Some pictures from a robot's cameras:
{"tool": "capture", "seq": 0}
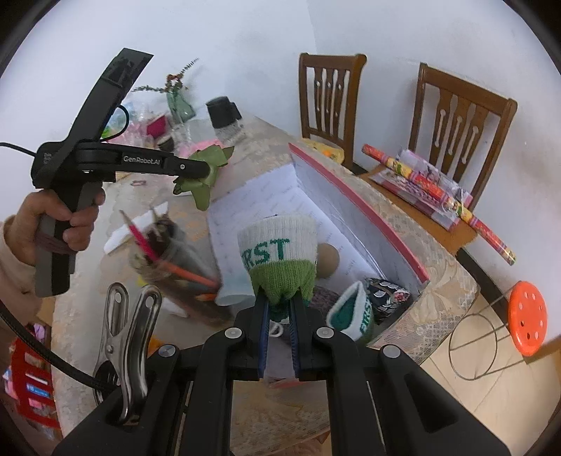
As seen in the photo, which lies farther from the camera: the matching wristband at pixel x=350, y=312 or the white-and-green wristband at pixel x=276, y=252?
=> matching wristband
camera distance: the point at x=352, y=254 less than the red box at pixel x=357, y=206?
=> no
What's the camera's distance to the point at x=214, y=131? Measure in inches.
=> 27.2
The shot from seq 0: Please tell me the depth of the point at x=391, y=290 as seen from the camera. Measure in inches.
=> 7.3
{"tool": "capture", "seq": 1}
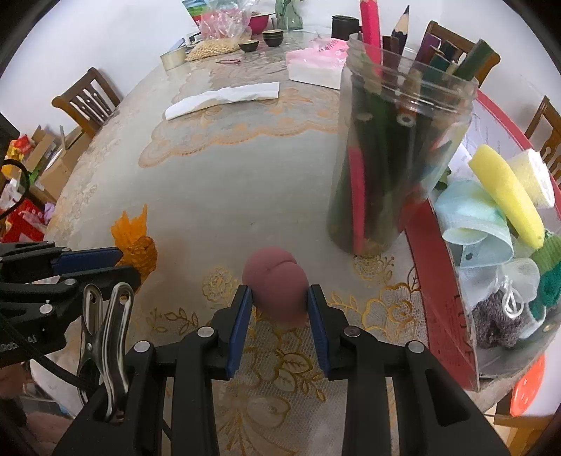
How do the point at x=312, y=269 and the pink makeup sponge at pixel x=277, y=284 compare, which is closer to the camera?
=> pink makeup sponge at pixel x=277, y=284
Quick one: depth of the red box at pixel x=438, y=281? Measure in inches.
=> 4.3
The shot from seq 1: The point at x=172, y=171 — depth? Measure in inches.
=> 8.8
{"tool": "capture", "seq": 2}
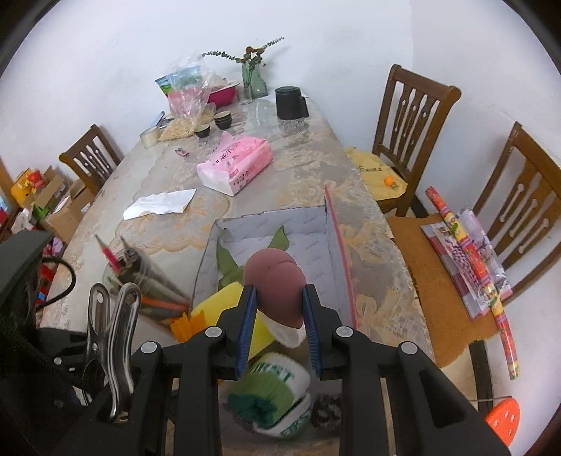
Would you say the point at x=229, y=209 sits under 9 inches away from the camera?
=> no
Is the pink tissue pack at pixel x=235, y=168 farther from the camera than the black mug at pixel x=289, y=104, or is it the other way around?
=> black mug
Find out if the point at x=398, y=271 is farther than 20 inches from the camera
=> no
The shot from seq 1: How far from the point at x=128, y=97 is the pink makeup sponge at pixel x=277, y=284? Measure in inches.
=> 28.6
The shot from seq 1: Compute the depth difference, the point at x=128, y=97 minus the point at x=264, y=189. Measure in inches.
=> 9.5
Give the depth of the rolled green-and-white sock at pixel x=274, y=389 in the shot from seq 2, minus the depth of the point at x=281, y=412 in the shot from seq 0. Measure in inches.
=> -1.7
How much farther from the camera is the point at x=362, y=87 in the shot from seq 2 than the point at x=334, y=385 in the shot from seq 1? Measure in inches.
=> 33.5
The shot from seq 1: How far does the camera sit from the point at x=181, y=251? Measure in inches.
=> 6.8
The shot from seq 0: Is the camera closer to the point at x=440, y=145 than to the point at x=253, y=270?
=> no
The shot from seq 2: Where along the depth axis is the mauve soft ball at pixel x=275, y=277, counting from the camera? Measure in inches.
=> 4.7
